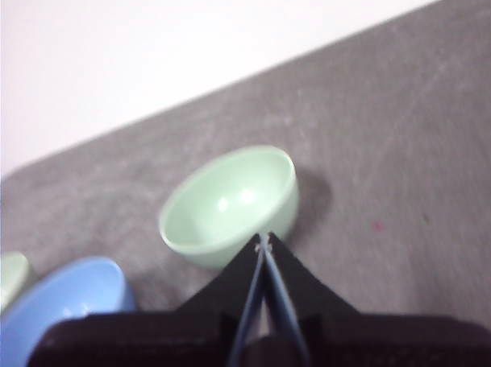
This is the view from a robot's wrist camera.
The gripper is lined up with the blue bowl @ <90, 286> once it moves 16.5cm to the left and 15.4cm down.
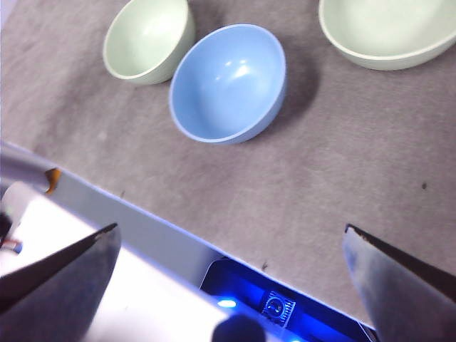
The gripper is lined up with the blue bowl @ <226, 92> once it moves 0.8cm to the left and 1.7cm up.
